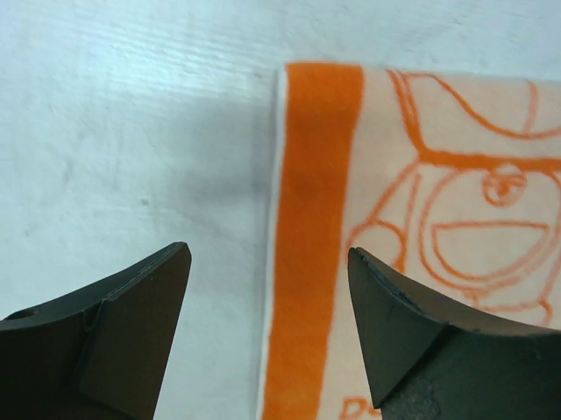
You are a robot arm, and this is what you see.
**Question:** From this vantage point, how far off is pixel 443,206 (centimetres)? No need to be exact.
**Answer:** 26 centimetres

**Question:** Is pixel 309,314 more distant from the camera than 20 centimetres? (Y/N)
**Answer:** Y

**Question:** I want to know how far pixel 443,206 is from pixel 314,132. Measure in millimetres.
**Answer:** 116 millimetres

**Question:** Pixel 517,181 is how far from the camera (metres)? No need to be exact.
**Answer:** 0.26 metres

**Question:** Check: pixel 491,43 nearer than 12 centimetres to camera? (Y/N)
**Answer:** N

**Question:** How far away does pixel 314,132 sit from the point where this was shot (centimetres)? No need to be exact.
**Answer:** 22 centimetres

